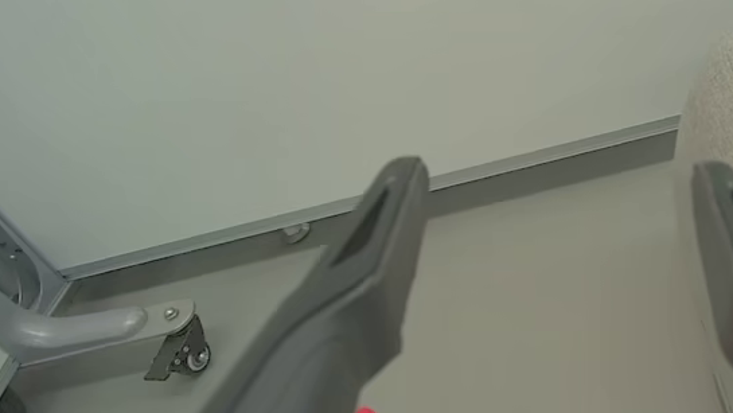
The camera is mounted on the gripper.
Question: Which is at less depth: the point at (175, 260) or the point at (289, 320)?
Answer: the point at (289, 320)

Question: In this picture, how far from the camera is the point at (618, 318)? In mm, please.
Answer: 633 mm

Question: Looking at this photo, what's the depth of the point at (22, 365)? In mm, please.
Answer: 859 mm

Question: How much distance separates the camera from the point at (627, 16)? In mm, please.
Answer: 631 mm

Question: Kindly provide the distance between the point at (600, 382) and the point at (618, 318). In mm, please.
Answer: 71 mm

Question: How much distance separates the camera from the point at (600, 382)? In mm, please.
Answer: 595 mm

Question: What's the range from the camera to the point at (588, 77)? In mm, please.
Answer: 684 mm

